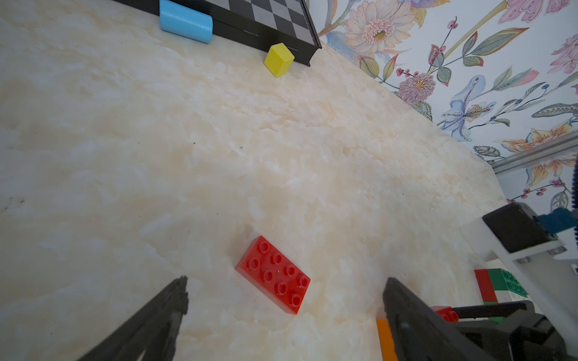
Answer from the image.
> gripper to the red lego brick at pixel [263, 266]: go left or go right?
Left
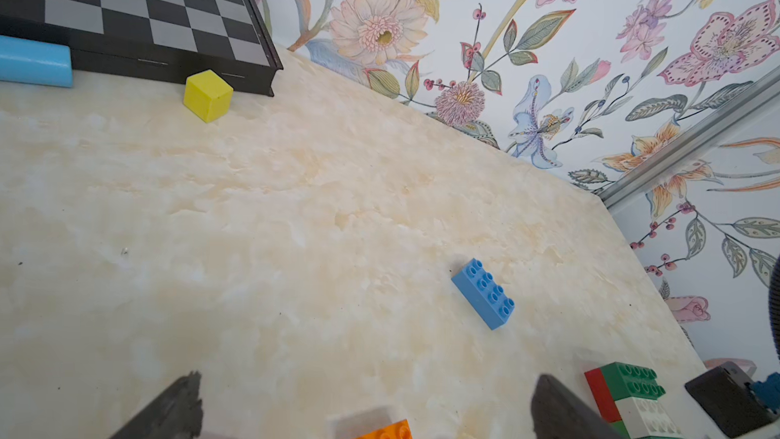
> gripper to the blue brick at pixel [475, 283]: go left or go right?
Right
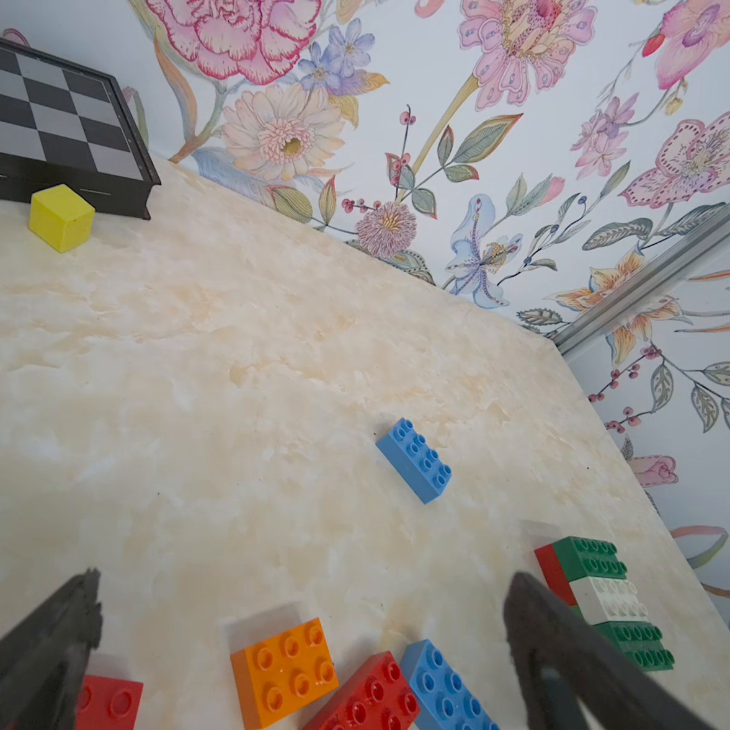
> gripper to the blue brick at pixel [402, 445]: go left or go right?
Right
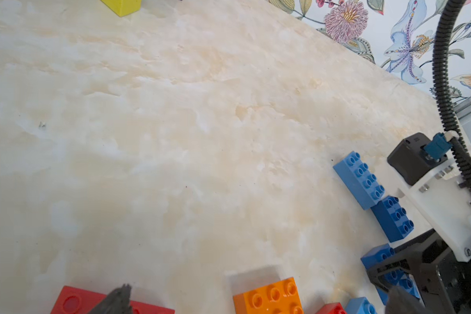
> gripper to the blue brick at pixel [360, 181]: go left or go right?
Right
